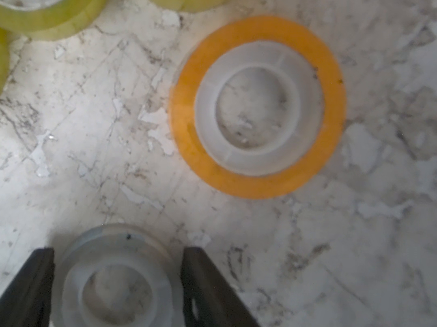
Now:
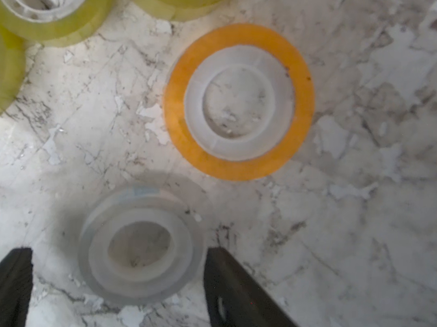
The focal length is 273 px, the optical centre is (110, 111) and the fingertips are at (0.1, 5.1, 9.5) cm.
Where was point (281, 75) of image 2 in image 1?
[308, 76]
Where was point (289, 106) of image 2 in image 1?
[316, 113]
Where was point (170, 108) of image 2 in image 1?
[177, 113]
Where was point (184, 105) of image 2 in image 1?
[194, 110]
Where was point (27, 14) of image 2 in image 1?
[10, 0]
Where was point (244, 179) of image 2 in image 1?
[261, 196]
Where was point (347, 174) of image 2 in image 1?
[378, 191]
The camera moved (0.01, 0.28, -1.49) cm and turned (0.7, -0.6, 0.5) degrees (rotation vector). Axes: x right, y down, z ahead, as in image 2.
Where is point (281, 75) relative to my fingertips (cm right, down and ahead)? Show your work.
Match in image 1: (308, 76)
Lens distortion: small
Without the rotation = (308, 76) rotated by (-0.7, 0.6, -0.5) degrees = (312, 77)
Disparity in x = 312 - 281 = 31 px
Pixels from centre = 312 - 110 = 202 px
Depth = (focal length * move right - pixels from centre * move ahead) / disparity = (273 * 0.01 - 202 * (-1.49)) / 31 = (2.73 - (-300.98)) / 31 = 303.71 / 31 = 9.8 cm
Right of the camera = (x - centre x) * depth / focal length = (281 - 110) * 9.8 / 273 = 6.1 cm
Down from the camera = (y - centre y) * depth / focal length = (75 - 111) * 9.8 / 273 = -1.3 cm
Offset = (right, down, depth) - fingertips = (6.1, -1.3, 9.8) - (0.1, 5.1, 9.5) = (6.0, -6.4, 0.3) cm
Between the fingers? no
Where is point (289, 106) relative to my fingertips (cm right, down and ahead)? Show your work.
Match in image 1: (316, 113)
Lens distortion: small
Without the rotation = (316, 113) rotated by (-0.7, 0.6, -0.5) degrees = (321, 115)
Disparity in x = 321 - 289 = 32 px
Pixels from centre = 321 - 110 = 211 px
Depth = (focal length * move right - pixels from centre * move ahead) / disparity = (273 * 0.01 - 211 * (-1.49)) / 32 = (2.73 - (-314.39)) / 32 = 317.12 / 32 = 9.9 cm
Right of the camera = (x - centre x) * depth / focal length = (289 - 110) * 9.9 / 273 = 6.5 cm
Down from the camera = (y - centre y) * depth / focal length = (106 - 111) * 9.9 / 273 = -0.2 cm
Offset = (right, down, depth) - fingertips = (6.5, -0.2, 9.9) - (0.1, 5.1, 9.5) = (6.4, -5.3, 0.4) cm
Between the fingers? no
